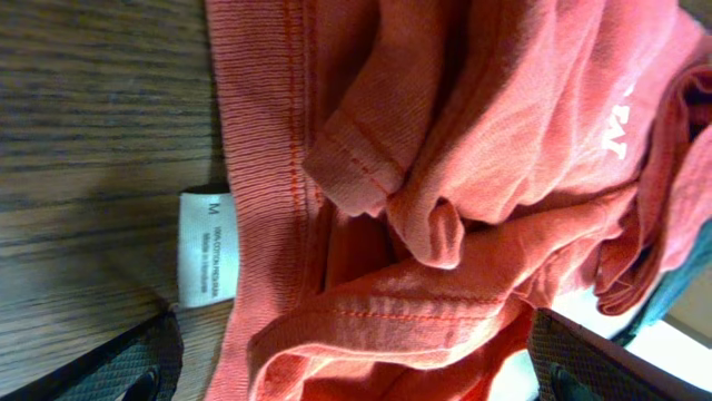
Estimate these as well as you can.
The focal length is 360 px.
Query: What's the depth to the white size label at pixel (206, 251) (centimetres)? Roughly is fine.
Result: 9 cm
